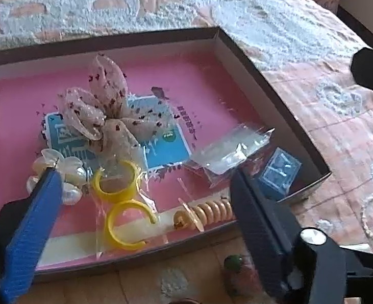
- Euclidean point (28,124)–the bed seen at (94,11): 22.8 cm.
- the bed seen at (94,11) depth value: 41.0 cm.
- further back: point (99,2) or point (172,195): Point (99,2).
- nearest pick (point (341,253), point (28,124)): Point (341,253).
